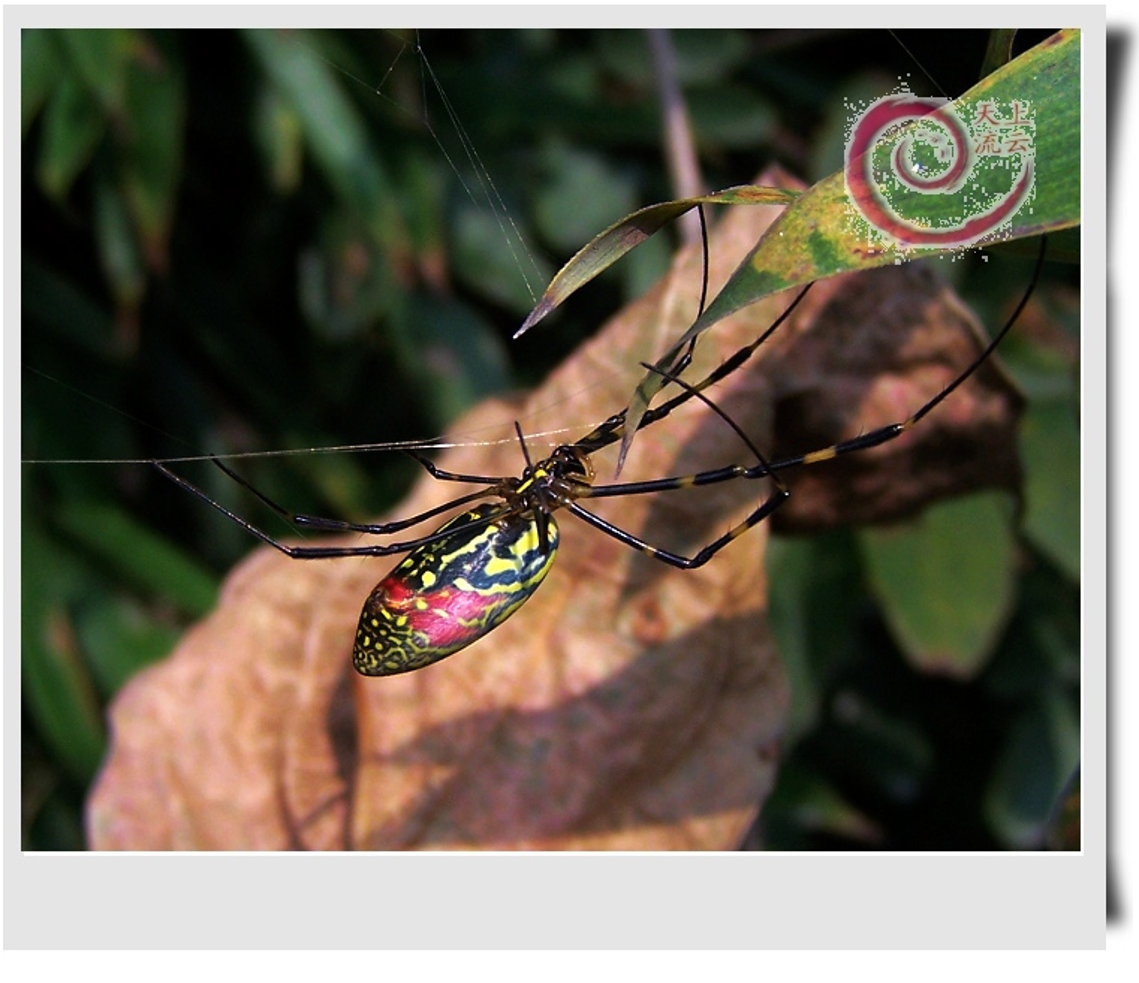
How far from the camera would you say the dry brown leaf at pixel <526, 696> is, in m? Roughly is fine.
0.15 meters
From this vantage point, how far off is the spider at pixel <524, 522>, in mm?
131 millimeters
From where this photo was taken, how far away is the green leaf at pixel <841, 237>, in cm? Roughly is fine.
10 centimeters
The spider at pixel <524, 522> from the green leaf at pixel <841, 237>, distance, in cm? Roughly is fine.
4 centimeters
